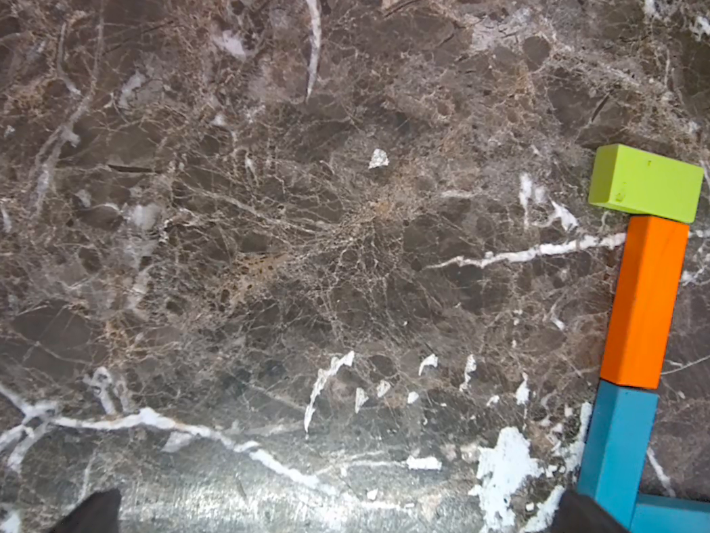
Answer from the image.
Let me know the depth of the spot at pixel column 298, row 516. In inches, please. Answer: I'd say 9.0 inches.
Depth comparison between the spot at pixel column 626, row 379 and the spot at pixel column 200, row 299: which is farther? Answer: I think the spot at pixel column 626, row 379.
the spot at pixel column 54, row 31 or the spot at pixel column 153, row 464 nearer to camera Answer: Should be the spot at pixel column 54, row 31.
Report the depth value at the spot at pixel column 292, row 414. In inches, please. Answer: Approximately 8.8 inches.
Work out how far the spot at pixel column 33, row 395 is from the camera's viewpoint. In inches, please. Answer: About 7.4 inches from the camera.
The spot at pixel column 626, row 379 from the spot at pixel column 298, row 516, distance? In inches, please. Answer: About 7.6 inches.
